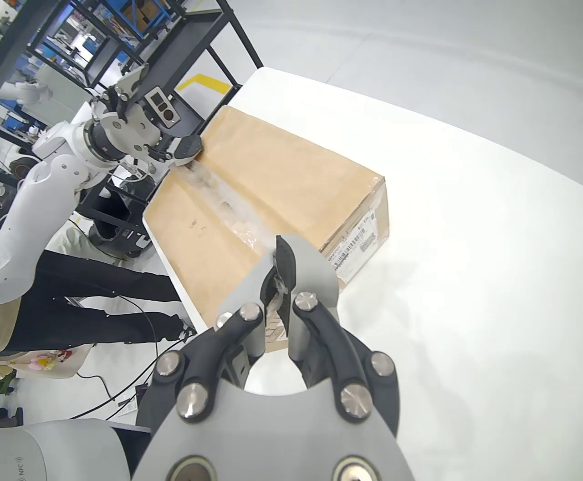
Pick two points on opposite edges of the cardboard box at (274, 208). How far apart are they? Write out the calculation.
Actual size ≈ 23.8 cm
Edges: (195, 306), (324, 148)
Size in pixels = √((324 − 195)² + (306 − 148)²) = 204 px
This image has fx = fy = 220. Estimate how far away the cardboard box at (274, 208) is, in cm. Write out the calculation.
Distance from the camera = focal length × actual size / size in pixels = 220 × 23.8 / 204 = 25.7 cm
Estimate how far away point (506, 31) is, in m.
0.923
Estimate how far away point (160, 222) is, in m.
0.344
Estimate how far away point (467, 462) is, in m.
0.236
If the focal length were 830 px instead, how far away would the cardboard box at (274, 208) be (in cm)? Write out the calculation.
Distance from the camera = focal length × actual size / size in pixels = 830 × 23.8 / 204 = 96.8 cm
